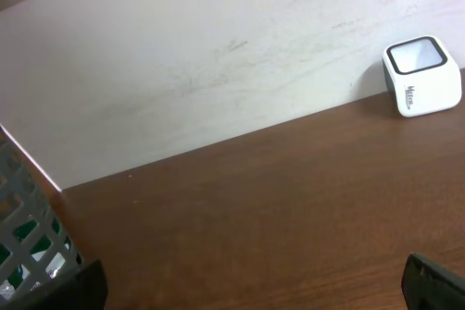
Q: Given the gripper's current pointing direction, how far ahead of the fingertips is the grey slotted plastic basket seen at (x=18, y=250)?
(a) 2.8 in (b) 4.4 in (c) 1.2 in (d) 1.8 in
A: b
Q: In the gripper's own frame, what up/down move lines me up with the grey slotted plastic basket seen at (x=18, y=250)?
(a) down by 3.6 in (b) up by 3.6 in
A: a
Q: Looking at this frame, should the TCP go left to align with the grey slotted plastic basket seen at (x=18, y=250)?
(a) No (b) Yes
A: b
